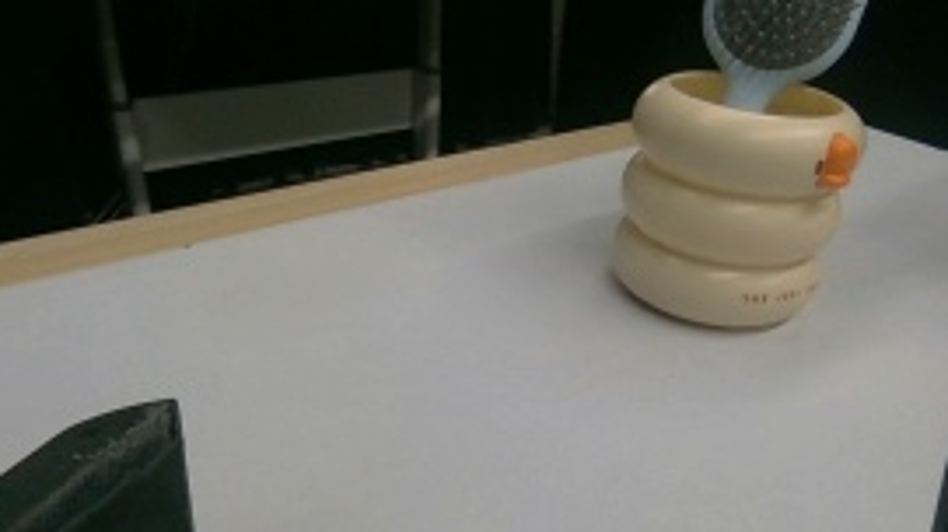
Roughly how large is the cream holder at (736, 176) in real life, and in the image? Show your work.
Physical size ≈ 9.4 cm
Edge pixels: (625, 187), (837, 218)
Size in the image = sqrt((837 - 625)^2 + (218 - 187)^2) = 214 px
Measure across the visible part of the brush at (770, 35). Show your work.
Physical size ≈ 6.3 cm
Edge pixels: (704, 35), (851, 35)
Size in the image = 851 - 704 = 147 px
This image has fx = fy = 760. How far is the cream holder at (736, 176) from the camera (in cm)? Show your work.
Distance = focal length * physical size / size in the image = 760 * 9.4 / 214 = 33.4 cm
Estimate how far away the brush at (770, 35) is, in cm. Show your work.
Distance = focal length * physical size / size in the image = 760 * 6.3 / 147 = 32.6 cm
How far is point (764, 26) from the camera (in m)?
0.336
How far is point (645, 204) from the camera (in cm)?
34.5
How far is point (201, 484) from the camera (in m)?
0.249
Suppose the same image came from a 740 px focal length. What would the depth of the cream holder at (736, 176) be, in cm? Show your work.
Distance = focal length * physical size / size in the image = 740 * 9.4 / 214 = 32.5 cm
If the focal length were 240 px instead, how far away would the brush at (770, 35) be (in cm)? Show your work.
Distance = focal length * physical size / size in the image = 240 * 6.3 / 147 = 10.3 cm
